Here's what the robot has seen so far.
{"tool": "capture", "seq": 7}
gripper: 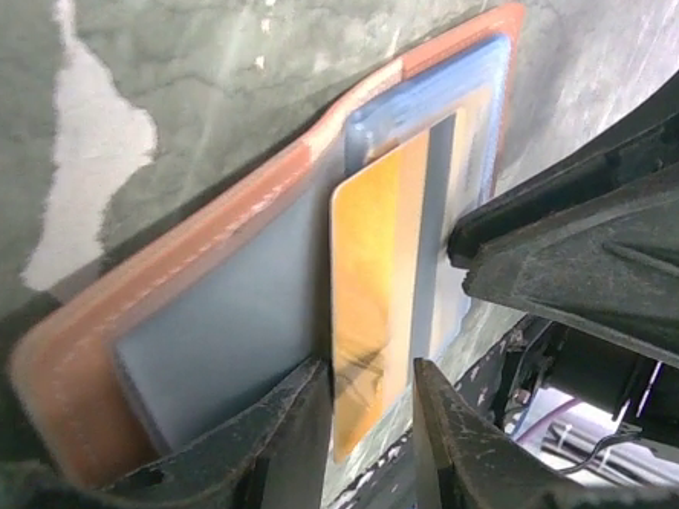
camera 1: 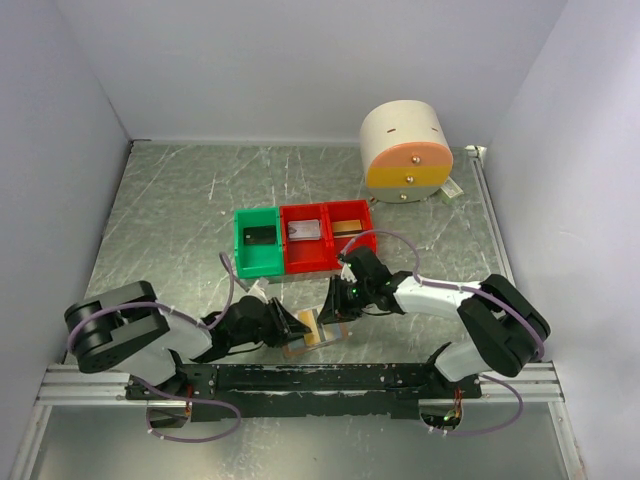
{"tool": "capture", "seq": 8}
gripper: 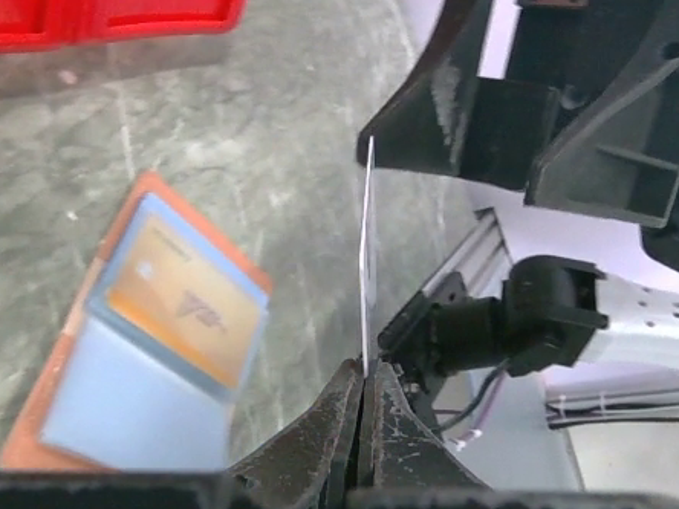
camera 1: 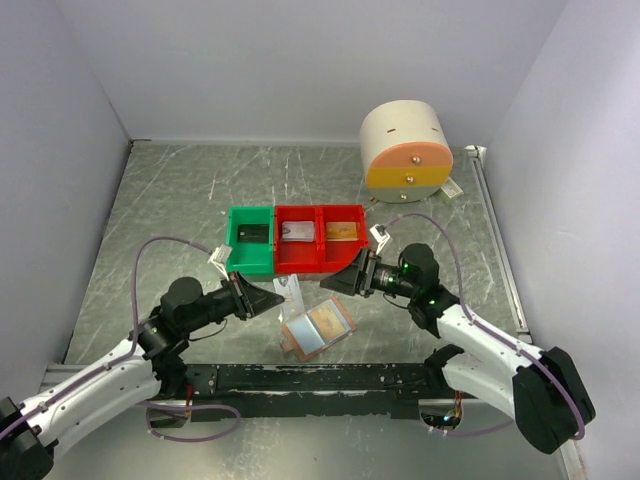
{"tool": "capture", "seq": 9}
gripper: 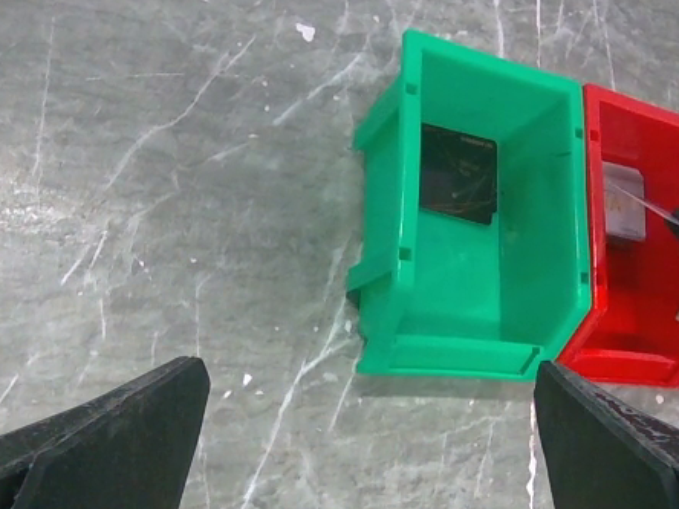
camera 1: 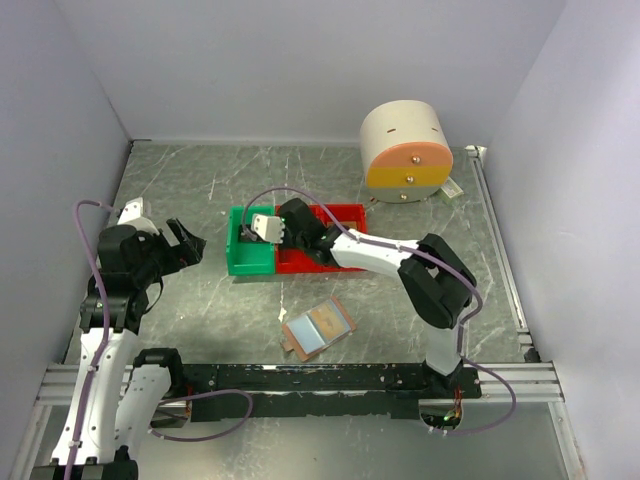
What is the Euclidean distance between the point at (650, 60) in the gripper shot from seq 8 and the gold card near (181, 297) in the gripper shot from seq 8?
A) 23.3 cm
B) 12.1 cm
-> A) 23.3 cm
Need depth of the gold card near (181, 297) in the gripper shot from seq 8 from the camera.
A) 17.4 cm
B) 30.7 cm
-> B) 30.7 cm
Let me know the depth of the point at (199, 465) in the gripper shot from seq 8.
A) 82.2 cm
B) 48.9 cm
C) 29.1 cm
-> C) 29.1 cm
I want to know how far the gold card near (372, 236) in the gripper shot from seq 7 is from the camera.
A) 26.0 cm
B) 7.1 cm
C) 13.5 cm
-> C) 13.5 cm
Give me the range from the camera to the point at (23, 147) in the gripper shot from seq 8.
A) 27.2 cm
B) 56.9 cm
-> A) 27.2 cm
